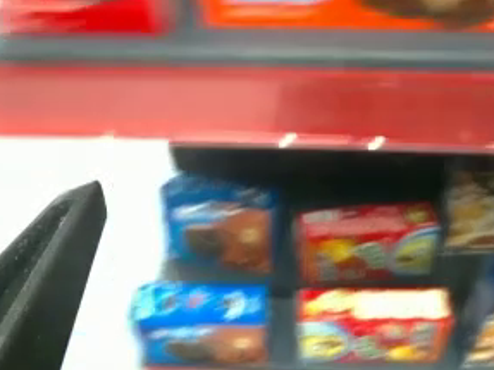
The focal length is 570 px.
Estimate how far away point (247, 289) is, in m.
0.55
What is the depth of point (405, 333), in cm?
55.6
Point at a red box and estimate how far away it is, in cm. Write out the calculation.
Location: (360, 326)
Opposite edges: (298, 326), (451, 326)
Apparent span = 451 − 298 = 153 px
True span ≈ 14.8 cm
Depth = focal length × true span ÷ apparent span = 570 × 14.8 ÷ 153 = 55.1 cm
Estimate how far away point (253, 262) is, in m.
0.63
